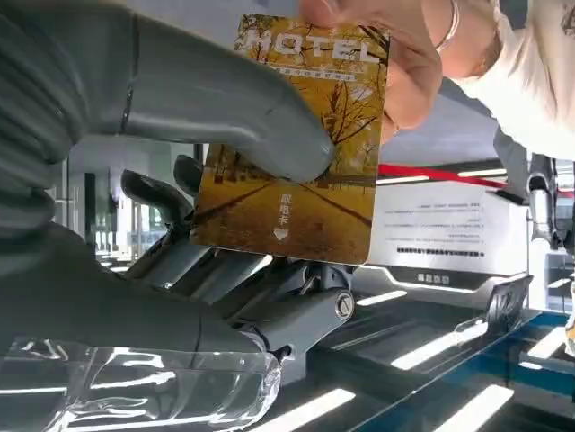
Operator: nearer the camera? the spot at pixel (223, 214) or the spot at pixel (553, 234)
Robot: spot at pixel (223, 214)
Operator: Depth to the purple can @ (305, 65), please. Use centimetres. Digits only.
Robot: not in view
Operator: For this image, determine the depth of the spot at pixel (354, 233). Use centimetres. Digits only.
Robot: 11.8
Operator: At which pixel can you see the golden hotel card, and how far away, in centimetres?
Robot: (328, 212), 11.9 centimeters
